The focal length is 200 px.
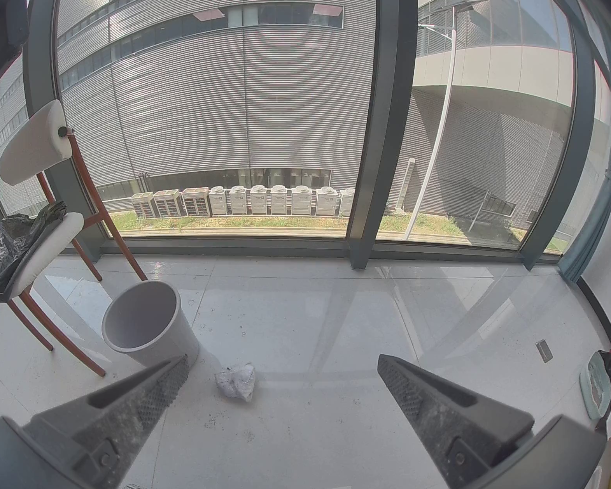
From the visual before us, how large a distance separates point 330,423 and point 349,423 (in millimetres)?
54

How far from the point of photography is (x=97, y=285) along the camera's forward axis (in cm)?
67.6

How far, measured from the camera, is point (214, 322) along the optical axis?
25.26 inches

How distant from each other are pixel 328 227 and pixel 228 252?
0.50 metres

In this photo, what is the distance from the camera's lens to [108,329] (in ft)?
1.13

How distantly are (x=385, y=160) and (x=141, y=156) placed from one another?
1.00m

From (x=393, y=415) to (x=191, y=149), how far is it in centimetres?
118.3

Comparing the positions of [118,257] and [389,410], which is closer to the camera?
[389,410]

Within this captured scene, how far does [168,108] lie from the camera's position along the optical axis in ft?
2.00

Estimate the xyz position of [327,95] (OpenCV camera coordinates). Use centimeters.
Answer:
(9.2, -54.9, 66.3)

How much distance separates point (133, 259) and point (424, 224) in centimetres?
137.3

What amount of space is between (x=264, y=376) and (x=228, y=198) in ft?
2.41

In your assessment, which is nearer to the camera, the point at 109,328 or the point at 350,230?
the point at 109,328

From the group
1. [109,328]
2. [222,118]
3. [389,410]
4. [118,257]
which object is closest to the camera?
[109,328]

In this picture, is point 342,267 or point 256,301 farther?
point 342,267

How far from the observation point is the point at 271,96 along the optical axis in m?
0.65

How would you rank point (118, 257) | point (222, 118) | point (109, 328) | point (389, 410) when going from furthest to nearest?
point (118, 257), point (222, 118), point (389, 410), point (109, 328)

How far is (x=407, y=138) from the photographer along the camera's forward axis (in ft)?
2.48

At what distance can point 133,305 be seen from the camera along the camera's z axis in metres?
0.46

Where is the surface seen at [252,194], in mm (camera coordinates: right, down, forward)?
(-233, -224, 869)

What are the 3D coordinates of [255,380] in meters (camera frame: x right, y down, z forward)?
(-0.141, 0.397, 0.503)

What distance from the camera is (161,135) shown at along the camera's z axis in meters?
0.67

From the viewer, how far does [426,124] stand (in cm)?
71.8
